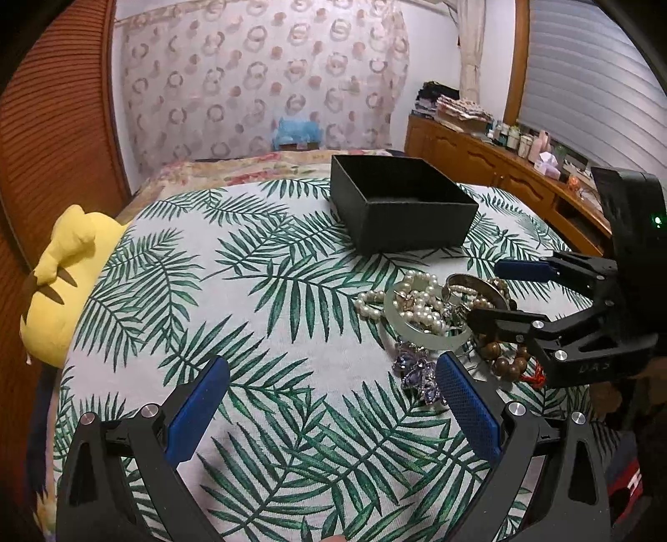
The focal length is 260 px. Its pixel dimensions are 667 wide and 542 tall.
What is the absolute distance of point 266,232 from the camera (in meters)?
0.258

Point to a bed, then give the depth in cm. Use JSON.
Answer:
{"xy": [259, 167], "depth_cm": 115.7}

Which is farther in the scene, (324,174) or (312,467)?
(324,174)

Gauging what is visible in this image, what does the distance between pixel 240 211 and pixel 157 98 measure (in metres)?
2.044

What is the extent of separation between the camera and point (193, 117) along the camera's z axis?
4.757 feet

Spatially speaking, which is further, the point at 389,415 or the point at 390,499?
the point at 389,415

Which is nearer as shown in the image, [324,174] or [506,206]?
[506,206]

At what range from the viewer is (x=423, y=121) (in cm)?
171.6

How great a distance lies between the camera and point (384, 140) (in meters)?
1.965

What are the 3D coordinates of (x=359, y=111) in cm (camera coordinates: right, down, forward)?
(22.0, -141.6, 175.7)

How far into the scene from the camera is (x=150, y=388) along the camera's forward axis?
13.3 centimetres

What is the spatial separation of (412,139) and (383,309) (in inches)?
89.38

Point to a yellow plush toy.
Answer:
(63,275)

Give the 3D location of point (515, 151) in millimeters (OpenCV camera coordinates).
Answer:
(1247, -904, 1245)

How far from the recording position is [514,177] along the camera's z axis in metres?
1.068

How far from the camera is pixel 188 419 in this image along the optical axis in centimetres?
6.8

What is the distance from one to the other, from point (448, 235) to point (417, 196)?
0.112 meters

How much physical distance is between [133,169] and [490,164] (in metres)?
2.691

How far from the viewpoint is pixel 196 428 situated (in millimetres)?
72
